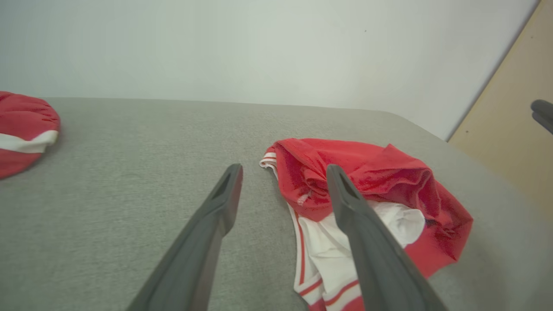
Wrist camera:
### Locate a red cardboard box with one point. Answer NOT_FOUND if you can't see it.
NOT_FOUND

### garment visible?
yes

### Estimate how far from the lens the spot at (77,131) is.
0.256 meters

